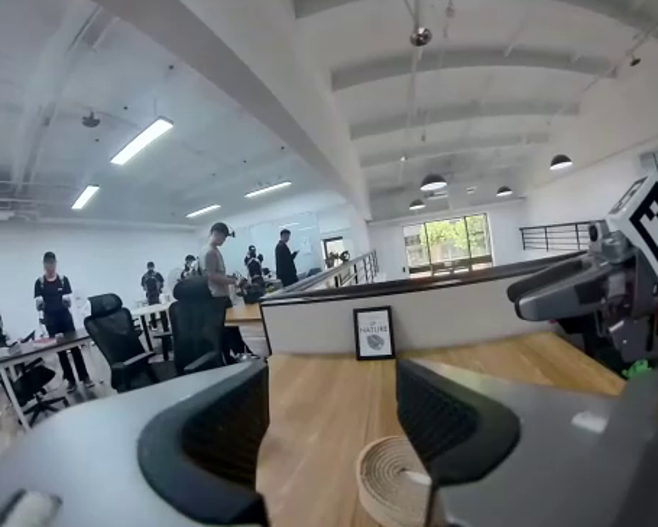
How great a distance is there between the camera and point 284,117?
133.4 cm

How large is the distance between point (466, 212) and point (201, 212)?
742.3cm

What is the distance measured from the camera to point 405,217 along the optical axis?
546.8cm

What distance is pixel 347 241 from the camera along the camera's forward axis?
18.233 feet

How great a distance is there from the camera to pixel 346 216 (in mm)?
5577

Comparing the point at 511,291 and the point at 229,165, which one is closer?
the point at 511,291

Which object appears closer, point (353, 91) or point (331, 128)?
point (331, 128)

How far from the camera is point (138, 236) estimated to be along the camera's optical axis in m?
4.525

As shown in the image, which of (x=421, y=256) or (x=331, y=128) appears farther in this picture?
(x=421, y=256)

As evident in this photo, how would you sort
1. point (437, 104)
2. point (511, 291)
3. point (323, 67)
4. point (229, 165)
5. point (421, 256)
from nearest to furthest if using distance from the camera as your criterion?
point (511, 291) < point (323, 67) < point (437, 104) < point (229, 165) < point (421, 256)

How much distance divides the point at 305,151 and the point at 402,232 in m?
4.283

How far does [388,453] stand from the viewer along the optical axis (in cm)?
31.0

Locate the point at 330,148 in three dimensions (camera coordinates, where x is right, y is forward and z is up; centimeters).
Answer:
(1.0, 238.7, 135.8)

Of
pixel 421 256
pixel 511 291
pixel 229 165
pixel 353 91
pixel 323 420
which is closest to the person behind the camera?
pixel 511 291

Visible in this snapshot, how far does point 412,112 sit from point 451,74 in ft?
3.721

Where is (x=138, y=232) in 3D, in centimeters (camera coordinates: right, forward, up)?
(-485.3, 453.3, 76.2)

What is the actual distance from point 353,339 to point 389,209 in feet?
17.273

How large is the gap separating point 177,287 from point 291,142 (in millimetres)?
1482

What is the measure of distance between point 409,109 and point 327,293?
4.492m

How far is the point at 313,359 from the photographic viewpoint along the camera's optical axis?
0.888m

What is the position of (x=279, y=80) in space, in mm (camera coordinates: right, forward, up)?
(-333, 1161, 1198)

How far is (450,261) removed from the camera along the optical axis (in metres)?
5.321

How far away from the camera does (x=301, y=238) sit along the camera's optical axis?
5710 mm
